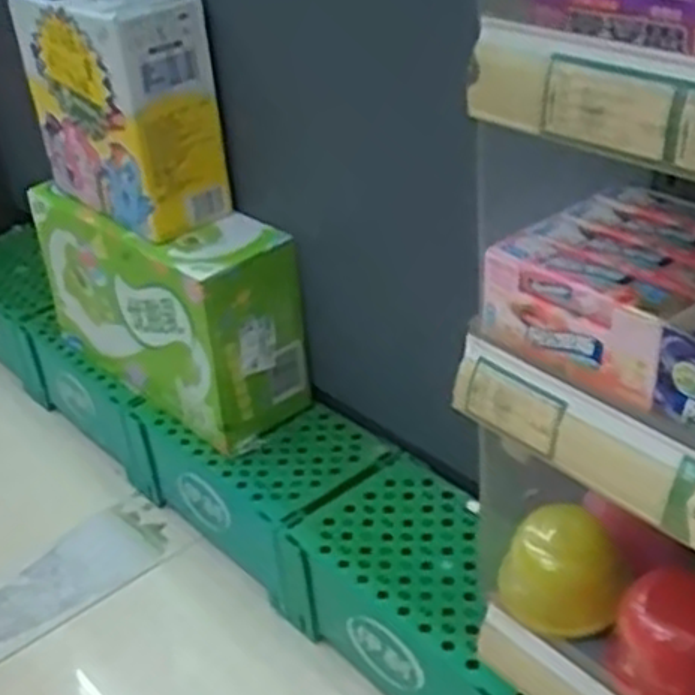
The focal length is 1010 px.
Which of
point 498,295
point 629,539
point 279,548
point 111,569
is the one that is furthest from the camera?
point 111,569

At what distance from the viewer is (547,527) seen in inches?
24.97

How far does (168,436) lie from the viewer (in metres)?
1.069

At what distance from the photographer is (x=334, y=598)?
0.893 meters

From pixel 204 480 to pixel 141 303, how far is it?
19.1cm

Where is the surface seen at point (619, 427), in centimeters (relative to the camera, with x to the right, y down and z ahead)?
(13.5, 4.0, 51.0)

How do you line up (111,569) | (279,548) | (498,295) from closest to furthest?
(498,295), (279,548), (111,569)

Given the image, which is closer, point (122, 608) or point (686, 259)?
point (686, 259)

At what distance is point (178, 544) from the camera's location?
1.072 metres

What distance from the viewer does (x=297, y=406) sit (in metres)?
1.052

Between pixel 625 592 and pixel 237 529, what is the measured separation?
48.3cm

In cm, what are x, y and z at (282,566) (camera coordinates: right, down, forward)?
(-6.1, 20.6, 93.8)

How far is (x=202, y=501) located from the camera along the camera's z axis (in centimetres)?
103.6

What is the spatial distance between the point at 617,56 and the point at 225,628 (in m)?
0.722

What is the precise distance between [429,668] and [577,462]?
1.172 ft

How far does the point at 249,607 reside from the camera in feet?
3.319

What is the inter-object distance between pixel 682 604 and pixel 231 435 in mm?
525

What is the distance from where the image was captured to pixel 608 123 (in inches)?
17.19

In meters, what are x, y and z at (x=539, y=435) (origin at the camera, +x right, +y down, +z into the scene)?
(0.103, 0.047, 0.544)

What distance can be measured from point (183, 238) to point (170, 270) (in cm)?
4.3

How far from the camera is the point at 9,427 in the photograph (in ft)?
4.557

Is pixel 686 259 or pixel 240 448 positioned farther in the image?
pixel 240 448
